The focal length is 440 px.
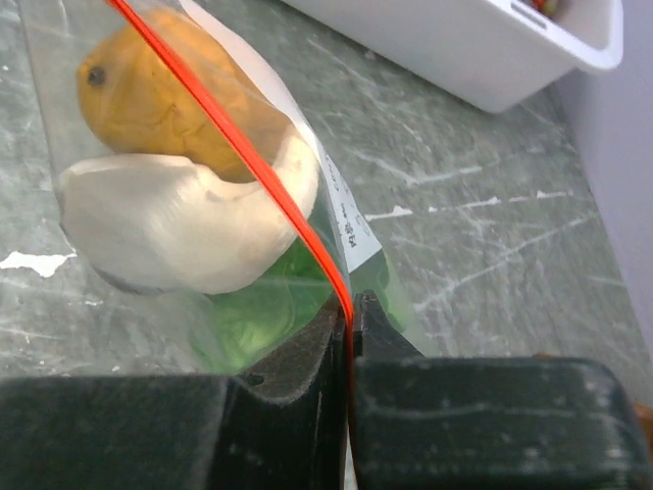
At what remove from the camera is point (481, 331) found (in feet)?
1.376

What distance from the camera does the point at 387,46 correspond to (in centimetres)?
44.5

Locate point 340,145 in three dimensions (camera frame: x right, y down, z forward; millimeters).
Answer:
(14, -96, 426)

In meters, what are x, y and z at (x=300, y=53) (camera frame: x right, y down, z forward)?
(-0.025, -0.189, 0.440)

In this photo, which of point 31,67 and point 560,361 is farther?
point 31,67

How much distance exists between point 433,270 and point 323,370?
0.353 metres

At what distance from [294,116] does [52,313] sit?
253mm

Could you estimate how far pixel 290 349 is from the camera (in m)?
0.094

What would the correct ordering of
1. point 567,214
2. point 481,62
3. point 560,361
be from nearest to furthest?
1. point 560,361
2. point 481,62
3. point 567,214

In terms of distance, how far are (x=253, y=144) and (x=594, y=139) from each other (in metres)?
0.533

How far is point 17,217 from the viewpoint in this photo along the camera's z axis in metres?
0.326

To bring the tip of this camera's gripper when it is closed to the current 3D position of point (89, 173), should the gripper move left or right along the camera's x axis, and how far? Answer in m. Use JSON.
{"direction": "left", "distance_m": 0.085}

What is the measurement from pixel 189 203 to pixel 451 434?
130mm

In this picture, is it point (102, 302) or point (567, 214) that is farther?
point (567, 214)

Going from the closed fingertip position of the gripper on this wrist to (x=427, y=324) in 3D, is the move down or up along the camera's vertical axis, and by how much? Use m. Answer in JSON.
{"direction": "down", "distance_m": 0.055}

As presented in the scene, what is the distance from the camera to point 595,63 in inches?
14.07

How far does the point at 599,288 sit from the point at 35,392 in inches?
22.30

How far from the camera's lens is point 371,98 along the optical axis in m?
0.454

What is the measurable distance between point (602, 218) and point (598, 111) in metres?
0.134

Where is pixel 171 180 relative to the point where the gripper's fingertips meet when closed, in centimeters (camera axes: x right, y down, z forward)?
(-5.9, -3.9, -0.2)

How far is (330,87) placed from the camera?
44.1 cm

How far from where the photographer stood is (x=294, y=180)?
5.62 inches

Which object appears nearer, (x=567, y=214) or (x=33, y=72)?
(x=33, y=72)

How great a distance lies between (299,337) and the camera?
0.335 ft

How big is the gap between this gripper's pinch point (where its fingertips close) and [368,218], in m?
0.270

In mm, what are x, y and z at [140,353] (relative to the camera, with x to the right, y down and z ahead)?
(-130, 76, 325)

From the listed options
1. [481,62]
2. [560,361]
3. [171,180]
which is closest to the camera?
[560,361]
